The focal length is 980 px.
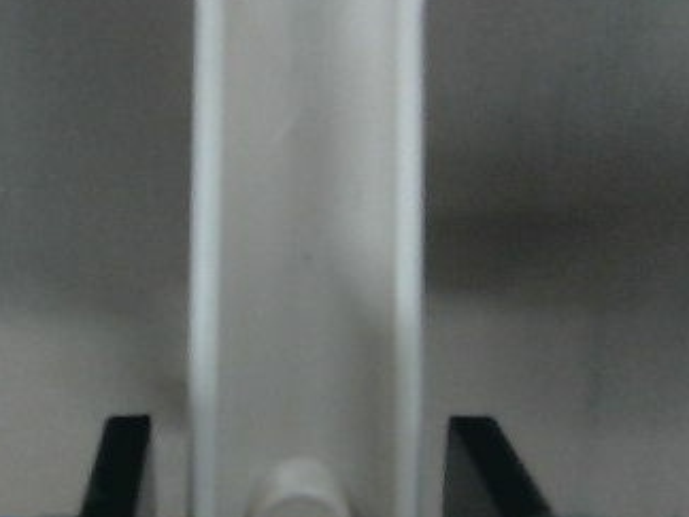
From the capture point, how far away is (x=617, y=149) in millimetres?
211

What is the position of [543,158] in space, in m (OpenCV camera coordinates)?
(0.041, -0.021, 0.211)

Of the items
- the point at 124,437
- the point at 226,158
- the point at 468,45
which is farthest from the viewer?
the point at 468,45

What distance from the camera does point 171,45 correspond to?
20.1 cm

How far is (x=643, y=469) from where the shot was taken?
0.228 m

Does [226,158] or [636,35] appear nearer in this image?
[226,158]

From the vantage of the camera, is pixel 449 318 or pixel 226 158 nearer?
pixel 226 158

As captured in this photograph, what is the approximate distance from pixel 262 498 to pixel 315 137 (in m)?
0.065

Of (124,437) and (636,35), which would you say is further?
(636,35)

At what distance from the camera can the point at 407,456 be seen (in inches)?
6.60

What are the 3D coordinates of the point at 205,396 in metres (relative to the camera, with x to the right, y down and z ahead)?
(-0.024, 0.024, 0.168)

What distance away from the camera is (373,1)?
179mm

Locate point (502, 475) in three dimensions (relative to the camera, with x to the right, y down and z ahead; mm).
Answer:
(21, 28, 133)

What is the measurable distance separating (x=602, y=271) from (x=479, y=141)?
39 mm

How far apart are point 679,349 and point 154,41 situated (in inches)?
5.12

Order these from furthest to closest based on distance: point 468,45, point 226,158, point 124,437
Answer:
point 468,45 → point 226,158 → point 124,437

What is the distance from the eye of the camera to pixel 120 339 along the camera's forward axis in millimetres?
214

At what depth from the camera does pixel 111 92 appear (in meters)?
0.202

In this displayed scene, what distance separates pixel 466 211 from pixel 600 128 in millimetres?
32

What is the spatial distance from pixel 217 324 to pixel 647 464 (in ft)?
0.361

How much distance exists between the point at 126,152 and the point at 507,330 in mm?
91

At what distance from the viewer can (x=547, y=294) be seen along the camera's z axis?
21.8cm

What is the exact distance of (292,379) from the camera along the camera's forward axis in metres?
0.177
